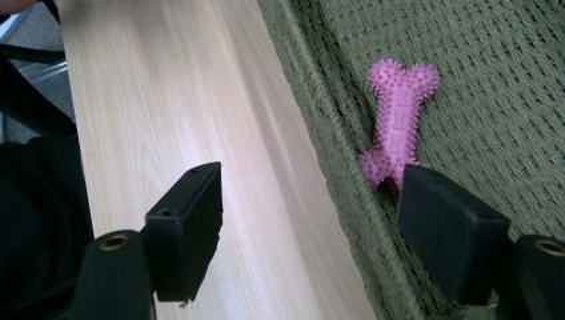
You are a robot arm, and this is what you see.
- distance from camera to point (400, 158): 22.1 centimeters
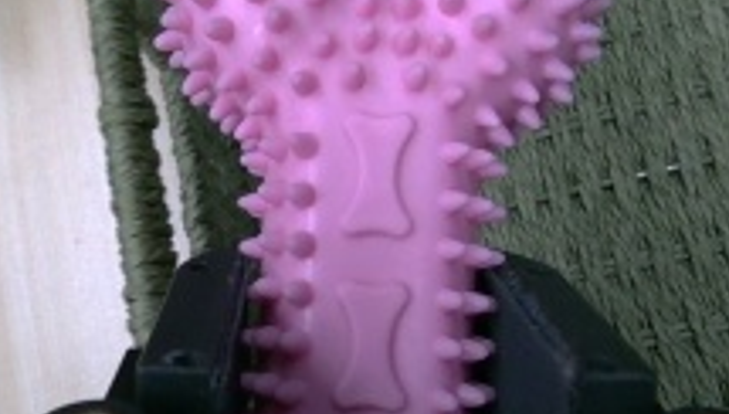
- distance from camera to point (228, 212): 20.2 centimeters
